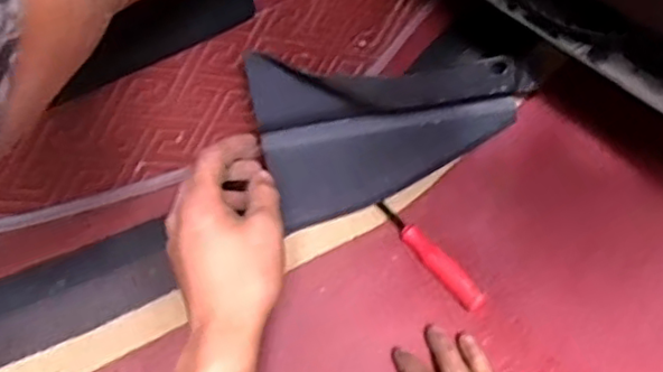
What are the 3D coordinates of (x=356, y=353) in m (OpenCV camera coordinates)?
(0.019, 0.126, 0.521)

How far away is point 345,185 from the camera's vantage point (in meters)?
0.603

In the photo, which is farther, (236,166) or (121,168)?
(121,168)

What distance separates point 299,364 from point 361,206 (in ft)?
0.539

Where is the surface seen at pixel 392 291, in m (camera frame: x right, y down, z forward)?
(0.050, 0.087, 0.567)

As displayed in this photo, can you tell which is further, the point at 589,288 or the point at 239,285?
the point at 589,288

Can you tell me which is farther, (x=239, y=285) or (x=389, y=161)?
(x=389, y=161)

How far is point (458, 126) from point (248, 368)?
0.298 m

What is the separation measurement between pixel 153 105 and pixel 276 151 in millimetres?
104

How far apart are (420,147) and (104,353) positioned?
0.301 metres

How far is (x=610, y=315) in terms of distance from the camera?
0.534 m

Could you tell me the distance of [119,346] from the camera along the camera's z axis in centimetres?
51.3

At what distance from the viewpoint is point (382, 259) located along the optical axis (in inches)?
23.04

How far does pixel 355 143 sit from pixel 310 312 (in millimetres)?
145

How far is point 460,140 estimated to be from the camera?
23.46 inches

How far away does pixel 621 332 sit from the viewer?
1.734ft

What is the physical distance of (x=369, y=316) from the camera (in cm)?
54.4

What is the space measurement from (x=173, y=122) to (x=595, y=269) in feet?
1.172

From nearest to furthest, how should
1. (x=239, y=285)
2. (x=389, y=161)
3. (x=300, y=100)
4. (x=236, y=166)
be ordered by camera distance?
1. (x=239, y=285)
2. (x=236, y=166)
3. (x=300, y=100)
4. (x=389, y=161)

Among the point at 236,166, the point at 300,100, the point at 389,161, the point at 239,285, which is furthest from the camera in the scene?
the point at 389,161

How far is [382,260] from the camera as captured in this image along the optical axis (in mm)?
584

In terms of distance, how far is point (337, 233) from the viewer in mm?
599

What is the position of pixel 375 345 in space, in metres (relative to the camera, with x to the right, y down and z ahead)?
(0.034, 0.122, 0.528)
